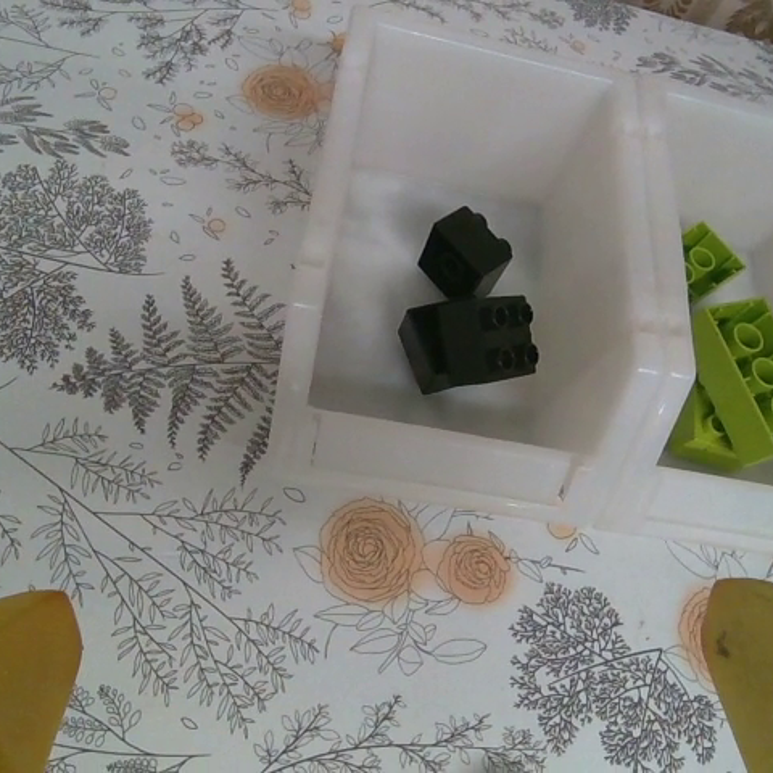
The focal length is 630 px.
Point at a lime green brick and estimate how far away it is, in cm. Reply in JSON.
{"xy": [752, 377], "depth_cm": 24.4}
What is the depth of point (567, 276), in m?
0.269
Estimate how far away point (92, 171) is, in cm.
28.7
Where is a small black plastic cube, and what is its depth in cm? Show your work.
Location: (462, 258)
Endpoints: (434, 224), (492, 286)
Size in the image = √((492 − 434)² + (286 − 224)²) = 85 px
True size ≈ 3.6 cm
Distance = focal length × true size ÷ size in the image = 630 × 3.6 ÷ 85 = 26.7 cm
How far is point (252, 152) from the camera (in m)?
0.308
